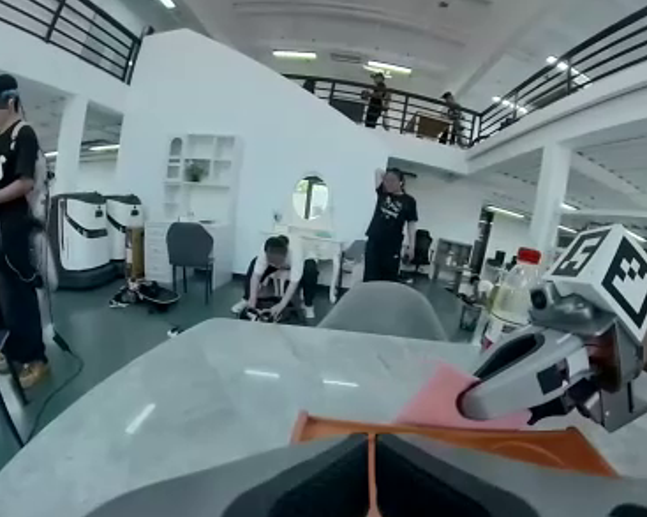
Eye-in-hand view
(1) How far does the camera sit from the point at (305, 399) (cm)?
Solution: Roughly 30.1 cm from the viewpoint.
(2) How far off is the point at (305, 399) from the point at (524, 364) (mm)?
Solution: My estimate is 249 mm.
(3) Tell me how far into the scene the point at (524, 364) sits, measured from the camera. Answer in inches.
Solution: It's about 5.8 in away.
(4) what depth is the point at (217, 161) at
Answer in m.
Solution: It's roughly 3.395 m from the lens.
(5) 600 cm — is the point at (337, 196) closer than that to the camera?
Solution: yep
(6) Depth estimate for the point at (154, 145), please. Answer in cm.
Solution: Looks like 340.5 cm.
